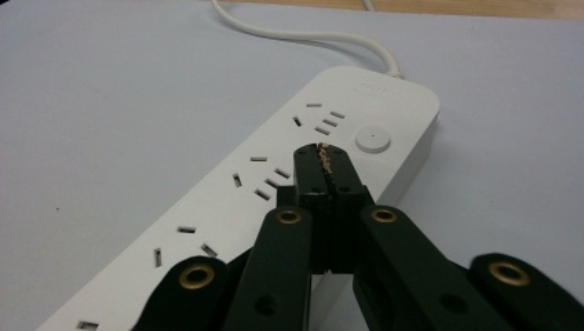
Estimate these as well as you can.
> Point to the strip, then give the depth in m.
(207, 200), 0.12 m
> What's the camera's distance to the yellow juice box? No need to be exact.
Yellow juice box not visible
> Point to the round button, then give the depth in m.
(372, 139), 0.13 m
